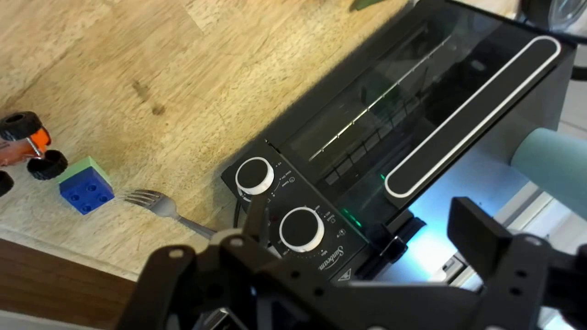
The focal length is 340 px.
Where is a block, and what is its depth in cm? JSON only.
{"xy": [87, 188], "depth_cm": 31.3}
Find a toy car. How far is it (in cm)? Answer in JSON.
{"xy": [27, 142], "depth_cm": 28.3}
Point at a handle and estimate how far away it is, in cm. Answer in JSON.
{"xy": [472, 116], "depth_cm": 29.4}
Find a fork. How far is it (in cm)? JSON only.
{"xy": [165, 208], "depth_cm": 41.4}
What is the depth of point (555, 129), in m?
0.414
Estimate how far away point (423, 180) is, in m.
0.282
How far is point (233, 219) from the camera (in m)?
0.492
